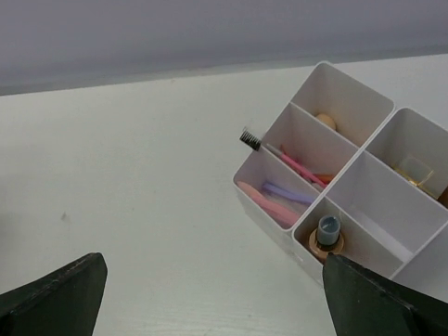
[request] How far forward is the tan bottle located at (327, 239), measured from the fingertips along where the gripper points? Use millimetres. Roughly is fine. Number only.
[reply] 117
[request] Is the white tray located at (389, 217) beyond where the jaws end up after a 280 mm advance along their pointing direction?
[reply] No.
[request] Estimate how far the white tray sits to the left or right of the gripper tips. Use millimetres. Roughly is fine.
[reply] right 183
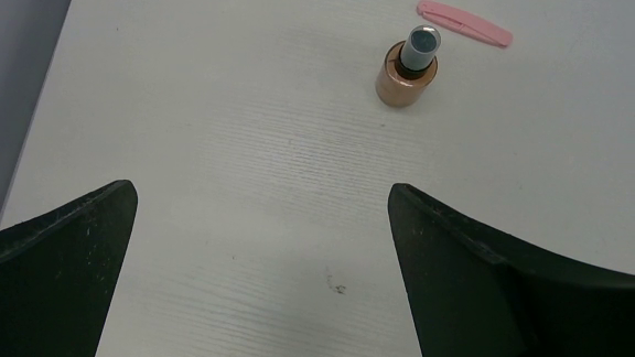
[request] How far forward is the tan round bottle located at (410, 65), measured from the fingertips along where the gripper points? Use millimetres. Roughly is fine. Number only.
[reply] 130
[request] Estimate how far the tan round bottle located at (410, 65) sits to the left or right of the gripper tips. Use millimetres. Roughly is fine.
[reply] right 89
